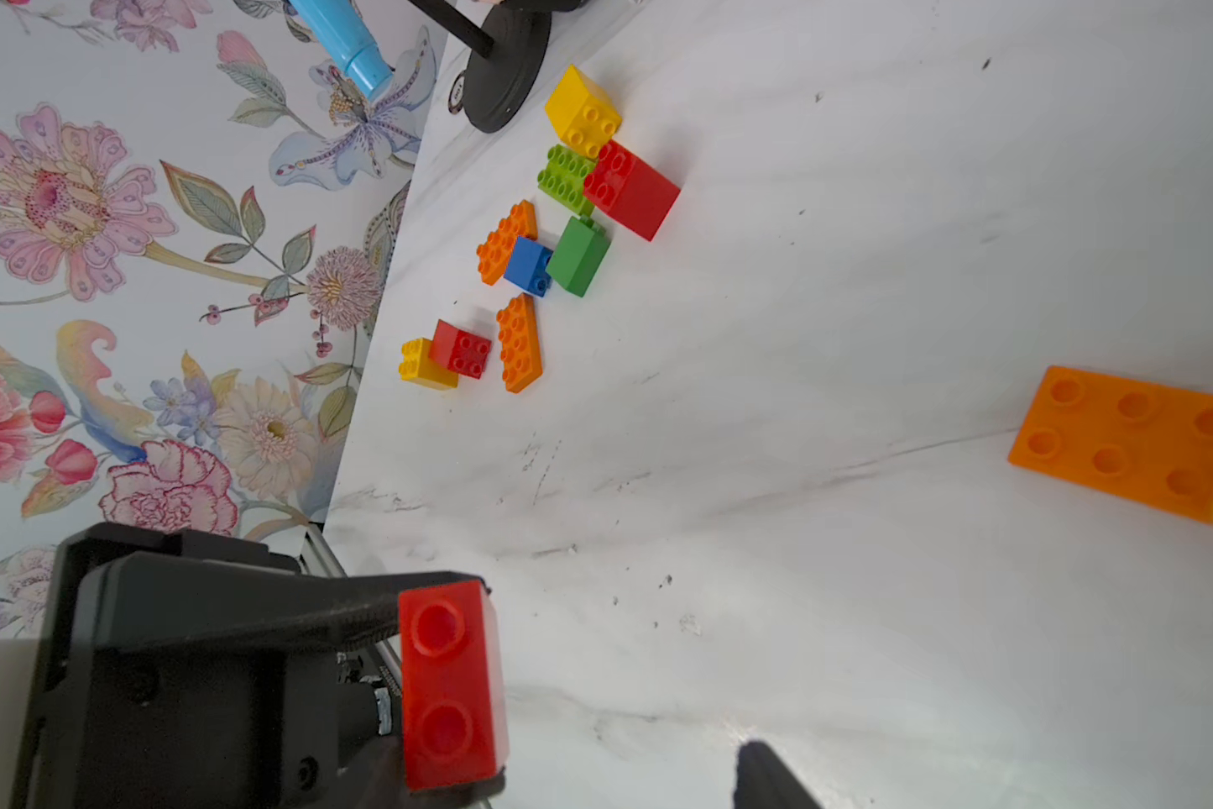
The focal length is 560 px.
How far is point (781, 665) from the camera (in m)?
0.242
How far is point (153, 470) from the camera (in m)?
0.624
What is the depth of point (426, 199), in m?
0.586
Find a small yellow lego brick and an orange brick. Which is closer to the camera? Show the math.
Small yellow lego brick: pixel (580, 111), depth: about 35.1 cm
Orange brick: pixel (1134, 439), depth: about 16.3 cm
Depths: 16.3 < 35.1
Closer: orange brick
